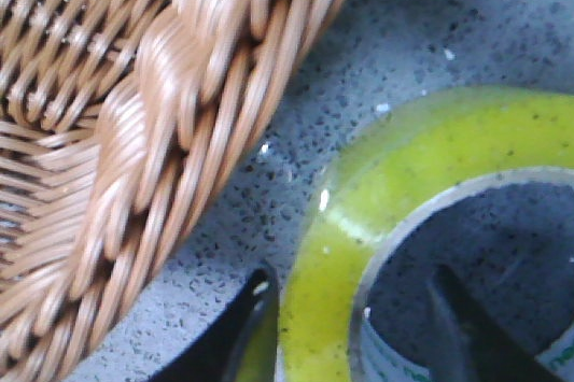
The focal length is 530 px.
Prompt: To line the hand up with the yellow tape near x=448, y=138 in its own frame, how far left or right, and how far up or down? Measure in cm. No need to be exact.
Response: Right by 2 centimeters, up by 4 centimeters.

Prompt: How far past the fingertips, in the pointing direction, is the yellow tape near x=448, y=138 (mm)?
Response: 9 millimeters.

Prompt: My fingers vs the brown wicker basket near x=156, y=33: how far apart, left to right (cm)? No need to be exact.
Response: Left by 4 centimeters.

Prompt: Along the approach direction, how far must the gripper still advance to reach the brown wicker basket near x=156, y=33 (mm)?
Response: 24 millimeters.

